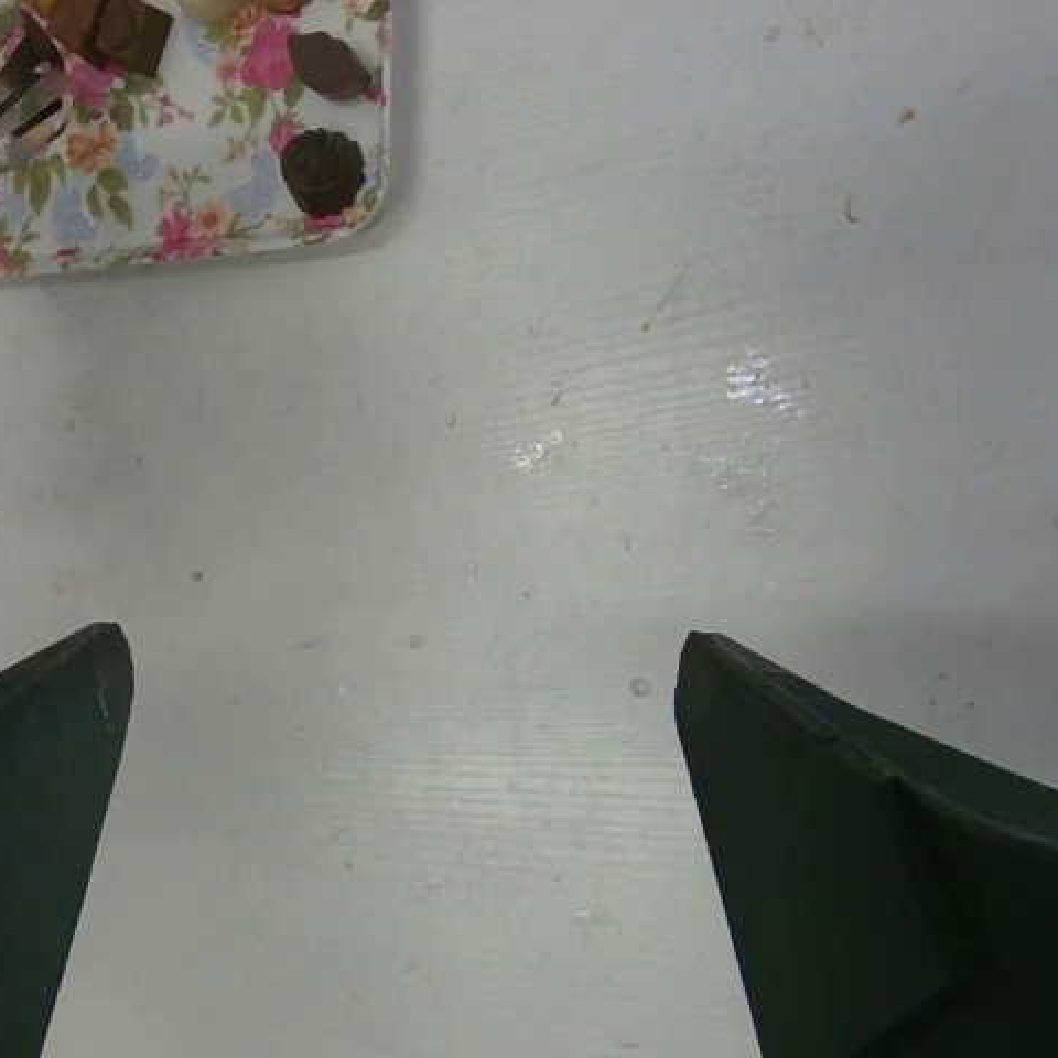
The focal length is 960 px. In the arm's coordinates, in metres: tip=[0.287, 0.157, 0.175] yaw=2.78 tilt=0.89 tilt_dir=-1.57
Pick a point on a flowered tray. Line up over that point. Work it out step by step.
Flowered tray: pixel (150, 188)
Spot straight below the gripper: (623, 557)
Gap right in the image ≈ -0.182 m
Gap up in the image ≈ 0.136 m
Image right, in the arm's axes = (cos(yaw), sin(yaw)) = (cos(2.78), sin(2.78)) = (-0.935, 0.354)
Image up, in the arm's axes = (-sin(yaw), cos(yaw)) = (-0.354, -0.935)
Move = gap right * image right + gap up * image up = -0.182 * (-0.935, 0.354) + 0.136 * (-0.354, -0.935) = (0.122, -0.192) m
New position = tip + move = (0.287, 0.157) + (0.122, -0.192) = (0.409, -0.035) m
Distance to move = sqrt(0.122^2 + (-0.192)^2) = 0.227 m
Already lined up (within 0.02 m)? 0.227 >= 0.02, so no
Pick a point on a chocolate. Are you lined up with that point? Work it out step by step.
Chocolate: pixel (320, 164)
Spot straight below the gripper: (623, 557)
Gap right in the image ≈ -0.101 m
Gap up in the image ≈ 0.133 m
Image right, in the arm's axes = (cos(yaw), sin(yaw)) = (cos(2.78), sin(2.78)) = (-0.935, 0.354)
Image up, in the arm's axes = (-sin(yaw), cos(yaw)) = (-0.354, -0.935)
Move = gap right * image right + gap up * image up = -0.101 * (-0.935, 0.354) + 0.133 * (-0.354, -0.935) = (0.047, -0.160) m
New position = tip + move = (0.287, 0.157) + (0.047, -0.160) = (0.334, -0.003) m
Distance to move = sqrt(0.047^2 + (-0.160)^2) = 0.167 m
Lined up (within 0.02 m)? 0.167 >= 0.02, so no
